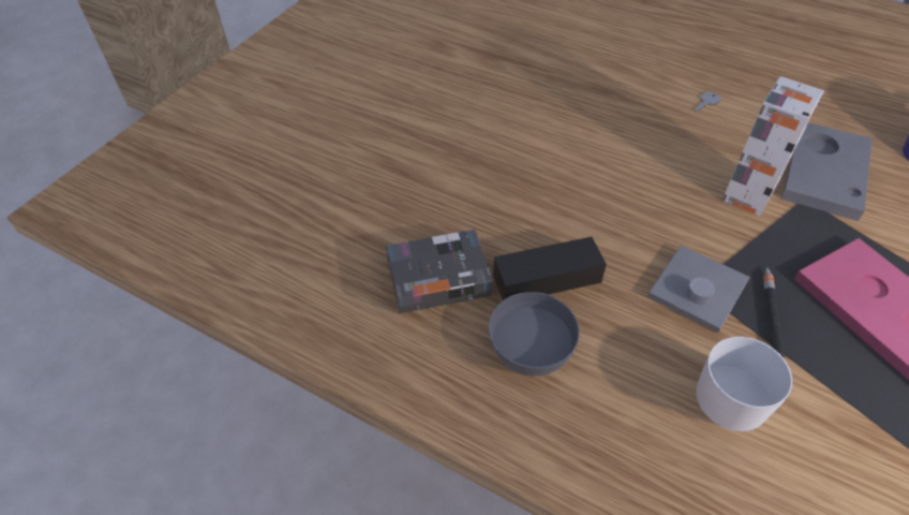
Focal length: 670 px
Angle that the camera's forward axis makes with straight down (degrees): 40
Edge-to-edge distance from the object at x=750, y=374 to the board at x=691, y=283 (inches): 1.5
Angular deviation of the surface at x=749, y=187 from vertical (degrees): 0
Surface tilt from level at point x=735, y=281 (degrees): 0
